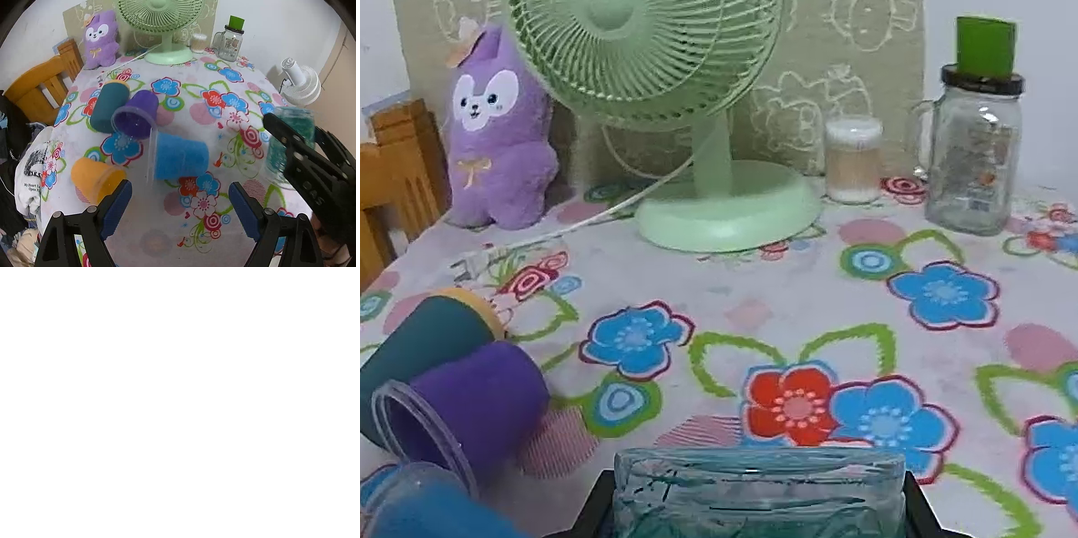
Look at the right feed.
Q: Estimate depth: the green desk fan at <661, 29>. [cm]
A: 32.2
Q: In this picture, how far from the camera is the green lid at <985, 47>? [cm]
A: 38.2
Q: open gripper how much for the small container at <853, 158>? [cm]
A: 5.4
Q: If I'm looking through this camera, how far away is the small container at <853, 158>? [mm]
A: 509
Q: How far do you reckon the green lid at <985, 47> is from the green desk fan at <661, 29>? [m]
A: 0.257
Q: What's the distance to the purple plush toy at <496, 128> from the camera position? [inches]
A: 19.4
